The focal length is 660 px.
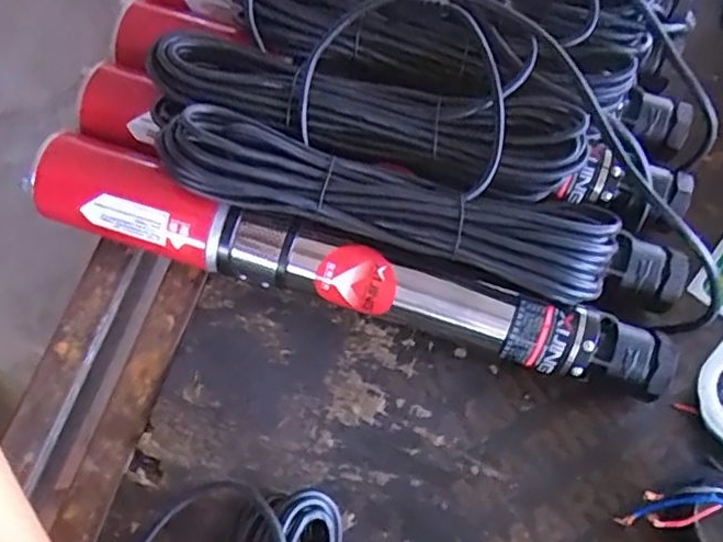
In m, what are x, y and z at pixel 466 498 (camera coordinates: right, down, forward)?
(0.080, 0.174, 0.506)

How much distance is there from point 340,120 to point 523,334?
0.22 meters

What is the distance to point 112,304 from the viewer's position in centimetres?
56.5

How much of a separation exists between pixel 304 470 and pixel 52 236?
1.37 m

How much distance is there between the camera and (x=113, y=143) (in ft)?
1.83

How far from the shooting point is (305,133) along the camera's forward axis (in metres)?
0.52

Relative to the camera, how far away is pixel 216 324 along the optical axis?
562 millimetres

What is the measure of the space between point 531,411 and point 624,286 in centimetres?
13.2

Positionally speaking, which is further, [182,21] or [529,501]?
[182,21]

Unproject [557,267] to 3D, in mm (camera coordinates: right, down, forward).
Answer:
(144, -3, 489)

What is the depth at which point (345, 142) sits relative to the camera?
535 millimetres

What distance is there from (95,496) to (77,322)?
0.472 ft

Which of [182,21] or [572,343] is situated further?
[182,21]

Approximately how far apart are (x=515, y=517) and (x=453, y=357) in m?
0.13

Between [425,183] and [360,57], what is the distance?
142 millimetres

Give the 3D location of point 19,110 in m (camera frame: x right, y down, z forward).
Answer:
(-0.933, -0.438, 1.772)

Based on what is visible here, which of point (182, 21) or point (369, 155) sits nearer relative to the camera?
point (369, 155)

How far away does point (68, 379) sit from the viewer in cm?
53.0

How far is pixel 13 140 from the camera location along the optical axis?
67.40 inches

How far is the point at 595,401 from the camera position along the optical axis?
1.775ft

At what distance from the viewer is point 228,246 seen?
0.52 m
